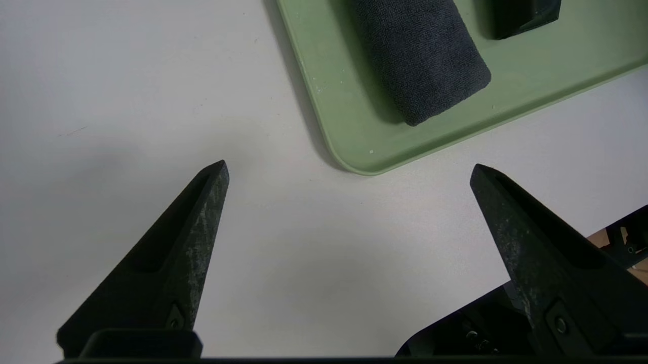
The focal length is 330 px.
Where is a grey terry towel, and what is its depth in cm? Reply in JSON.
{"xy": [431, 67], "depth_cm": 21.8}
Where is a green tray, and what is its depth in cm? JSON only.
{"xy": [548, 63], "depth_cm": 29.6}
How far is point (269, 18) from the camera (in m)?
0.23
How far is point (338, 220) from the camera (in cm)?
25.0
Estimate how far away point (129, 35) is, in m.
0.21
